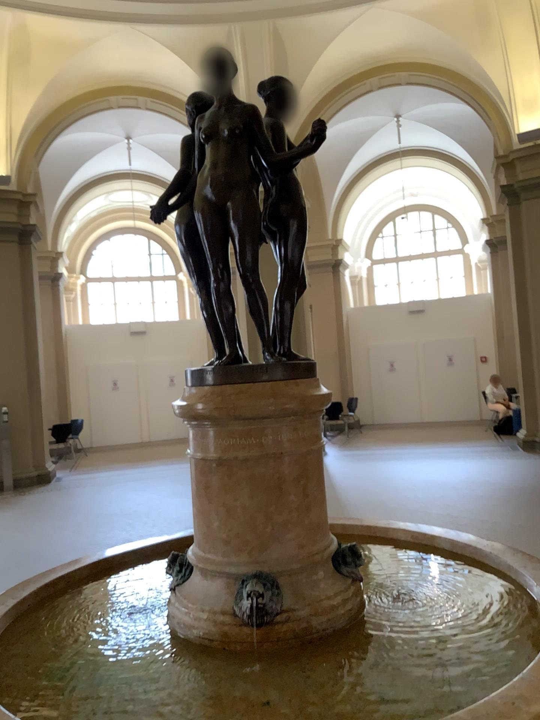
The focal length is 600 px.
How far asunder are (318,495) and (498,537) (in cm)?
221

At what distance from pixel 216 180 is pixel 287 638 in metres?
1.36

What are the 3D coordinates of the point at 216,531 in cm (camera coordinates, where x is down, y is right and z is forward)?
(53, -17, 184)

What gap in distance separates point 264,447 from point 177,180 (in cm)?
92

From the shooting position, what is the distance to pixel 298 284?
2.09 m

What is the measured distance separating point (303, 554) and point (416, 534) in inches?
35.8

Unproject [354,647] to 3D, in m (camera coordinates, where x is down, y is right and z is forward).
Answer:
(0.88, 0.25, 1.83)

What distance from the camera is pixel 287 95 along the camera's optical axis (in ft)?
6.84

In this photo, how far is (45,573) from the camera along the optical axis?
7.63 ft

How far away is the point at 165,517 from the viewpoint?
190 inches

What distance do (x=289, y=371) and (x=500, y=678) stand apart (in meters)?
0.97

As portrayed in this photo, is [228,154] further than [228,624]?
Yes

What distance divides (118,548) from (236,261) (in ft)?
4.91

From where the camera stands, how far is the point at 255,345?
1.92 meters

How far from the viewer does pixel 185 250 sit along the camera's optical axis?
2.13 m

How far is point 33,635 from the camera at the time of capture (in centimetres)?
209

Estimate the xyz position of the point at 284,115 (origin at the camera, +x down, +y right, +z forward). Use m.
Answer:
(-0.84, 0.04, 2.09)

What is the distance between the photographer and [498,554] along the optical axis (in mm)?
2209

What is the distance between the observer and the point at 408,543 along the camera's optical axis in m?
2.56
